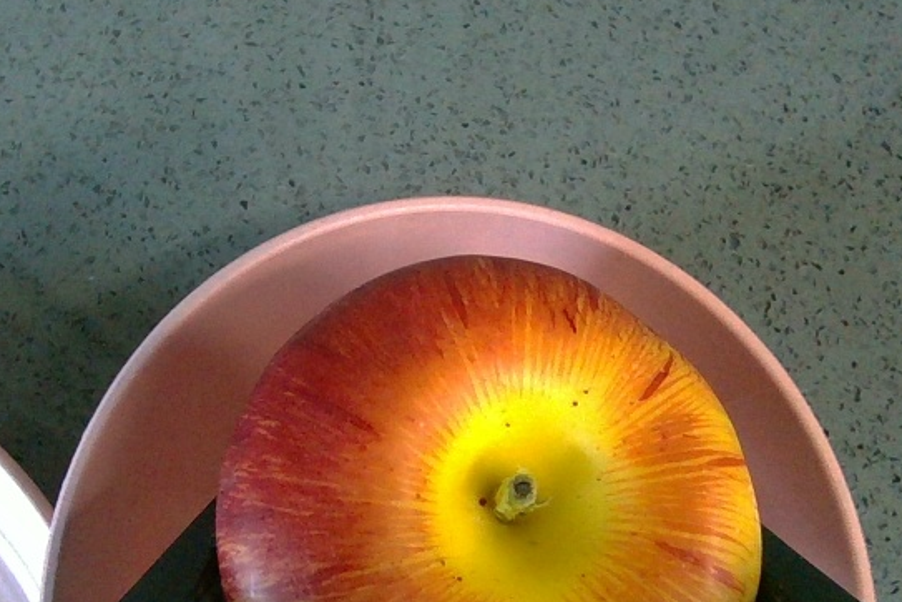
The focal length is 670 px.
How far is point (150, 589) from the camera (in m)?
0.072
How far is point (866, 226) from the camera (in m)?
0.188
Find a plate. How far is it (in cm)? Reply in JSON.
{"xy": [145, 466], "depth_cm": 11.1}
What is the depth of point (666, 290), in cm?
11.9
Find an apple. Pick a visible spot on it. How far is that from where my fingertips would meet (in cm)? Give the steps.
Where the fingertips would meet: at (451, 490), depth ≈ 10.2 cm
Apple: at (487, 516), depth ≈ 7.2 cm
Ahead = object depth - fingertip depth = 7.2 - 10.2 = -3.0 cm
Right of the fingertips ≈ 0.1 cm
Down from the fingertips ≈ -0.3 cm
Straight-line distance = √(ahead² + right² + down²) = √((-3.0)² + 0.1² + (-0.3)²) = 3.0 cm
